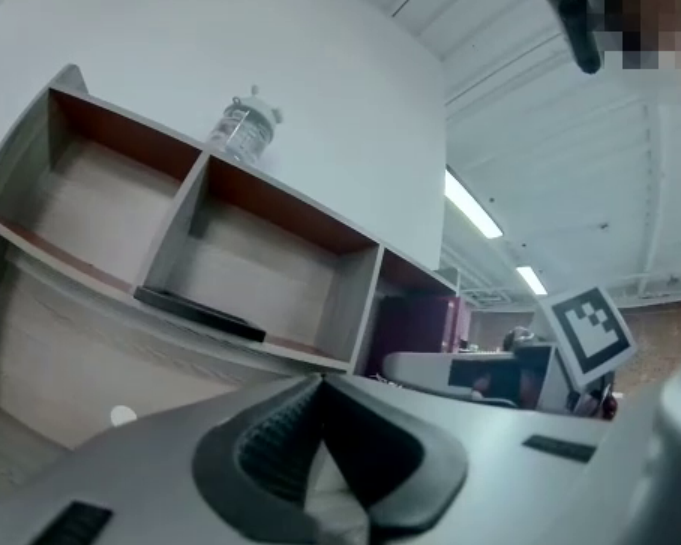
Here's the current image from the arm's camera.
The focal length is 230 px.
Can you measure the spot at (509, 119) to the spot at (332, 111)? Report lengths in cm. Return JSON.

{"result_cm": 175.4}

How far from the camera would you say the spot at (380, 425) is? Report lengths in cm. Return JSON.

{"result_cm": 7.0}

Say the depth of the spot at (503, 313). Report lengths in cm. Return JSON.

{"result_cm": 475.9}

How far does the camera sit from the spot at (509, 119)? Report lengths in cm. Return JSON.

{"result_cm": 135.6}

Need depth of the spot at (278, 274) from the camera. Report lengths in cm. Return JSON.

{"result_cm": 41.9}

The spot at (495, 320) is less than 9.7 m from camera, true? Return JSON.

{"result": true}

